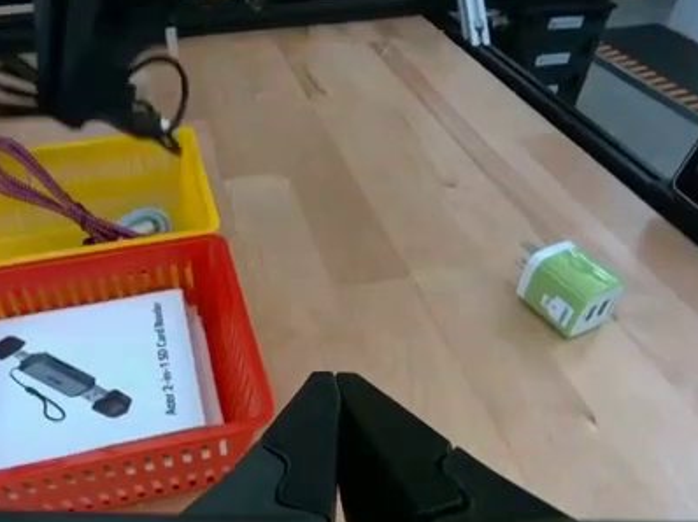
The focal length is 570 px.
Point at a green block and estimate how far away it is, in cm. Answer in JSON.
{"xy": [569, 288], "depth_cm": 28.5}
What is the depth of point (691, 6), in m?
2.596
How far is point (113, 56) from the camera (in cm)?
25.6
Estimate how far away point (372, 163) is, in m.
0.429
